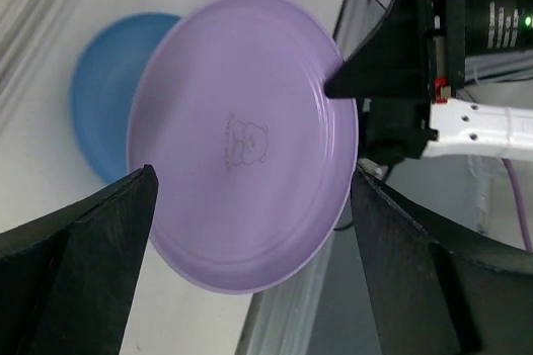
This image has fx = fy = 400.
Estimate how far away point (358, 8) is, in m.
0.660
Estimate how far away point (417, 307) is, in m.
0.084
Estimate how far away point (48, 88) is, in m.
0.342
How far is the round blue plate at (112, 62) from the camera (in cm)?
39.0
